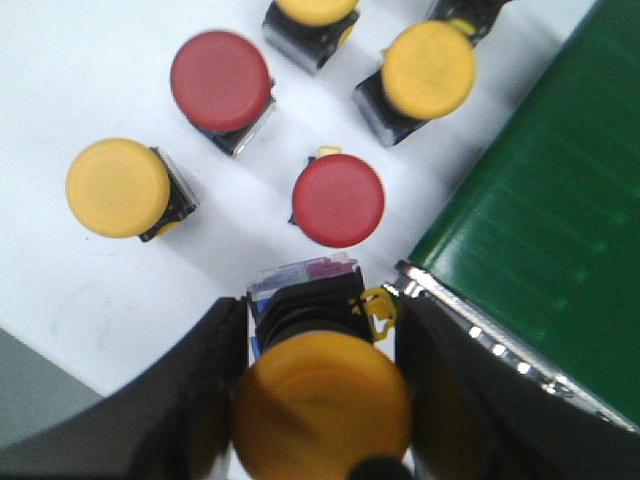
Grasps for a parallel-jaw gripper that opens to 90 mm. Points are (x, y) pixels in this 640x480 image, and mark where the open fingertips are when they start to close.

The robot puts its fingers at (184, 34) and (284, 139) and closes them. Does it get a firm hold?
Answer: Yes

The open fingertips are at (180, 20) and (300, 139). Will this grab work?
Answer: Yes

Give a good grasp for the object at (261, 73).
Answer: [[163, 123], [289, 68]]

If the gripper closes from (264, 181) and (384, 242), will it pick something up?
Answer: Yes

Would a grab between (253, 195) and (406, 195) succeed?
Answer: Yes

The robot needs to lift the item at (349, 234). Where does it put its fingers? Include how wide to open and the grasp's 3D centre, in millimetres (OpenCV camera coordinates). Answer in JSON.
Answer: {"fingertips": [[330, 266], [331, 135]], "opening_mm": 61, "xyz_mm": [5, -8, 227]}

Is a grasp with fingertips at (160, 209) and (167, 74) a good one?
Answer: No

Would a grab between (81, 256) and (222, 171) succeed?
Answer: Yes

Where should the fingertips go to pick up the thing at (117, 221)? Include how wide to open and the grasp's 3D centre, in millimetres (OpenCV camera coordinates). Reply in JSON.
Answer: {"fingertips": [[132, 257], [141, 122]], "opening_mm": 60, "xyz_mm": [-82, -12, 220]}

